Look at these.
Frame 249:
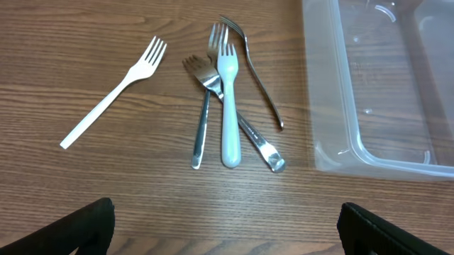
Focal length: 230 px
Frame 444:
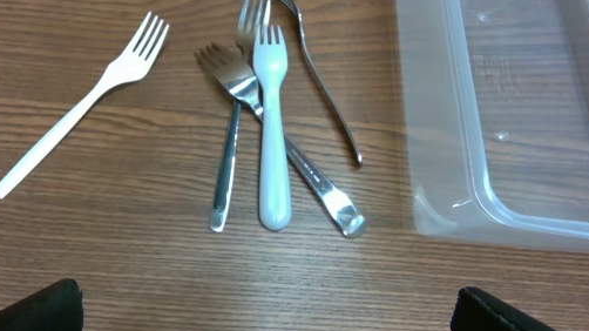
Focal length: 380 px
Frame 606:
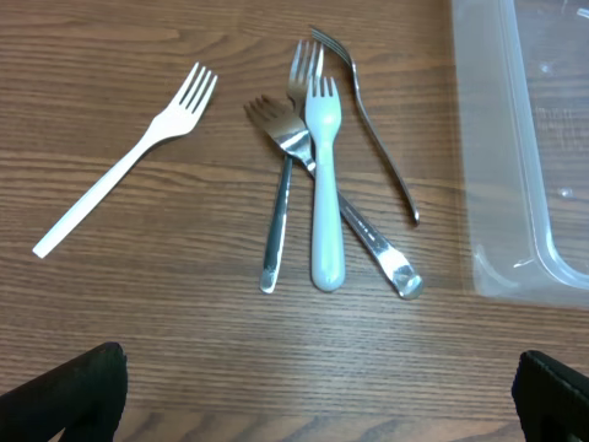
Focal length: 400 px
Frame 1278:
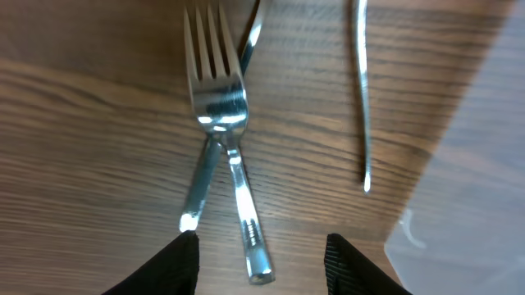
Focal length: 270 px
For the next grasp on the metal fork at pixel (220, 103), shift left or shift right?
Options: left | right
left
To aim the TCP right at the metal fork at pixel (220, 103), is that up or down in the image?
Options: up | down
up
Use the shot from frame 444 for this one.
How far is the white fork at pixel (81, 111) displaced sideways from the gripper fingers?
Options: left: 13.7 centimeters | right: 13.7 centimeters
left: 13.7 centimeters
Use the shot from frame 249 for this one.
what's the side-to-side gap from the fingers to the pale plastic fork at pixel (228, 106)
right: 0.2 centimeters
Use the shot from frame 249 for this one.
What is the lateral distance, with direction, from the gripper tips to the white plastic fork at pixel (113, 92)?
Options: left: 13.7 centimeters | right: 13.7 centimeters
left: 13.7 centimeters
